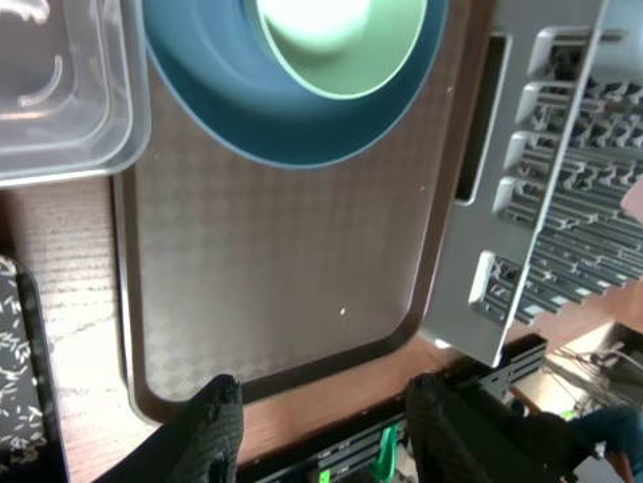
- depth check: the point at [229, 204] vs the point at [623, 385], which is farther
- the point at [623, 385]
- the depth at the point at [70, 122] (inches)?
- about 9.2 inches
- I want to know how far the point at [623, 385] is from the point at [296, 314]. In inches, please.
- about 141.3 inches
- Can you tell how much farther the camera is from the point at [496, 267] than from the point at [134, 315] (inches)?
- about 4.4 inches
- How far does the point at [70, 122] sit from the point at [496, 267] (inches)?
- about 14.1 inches
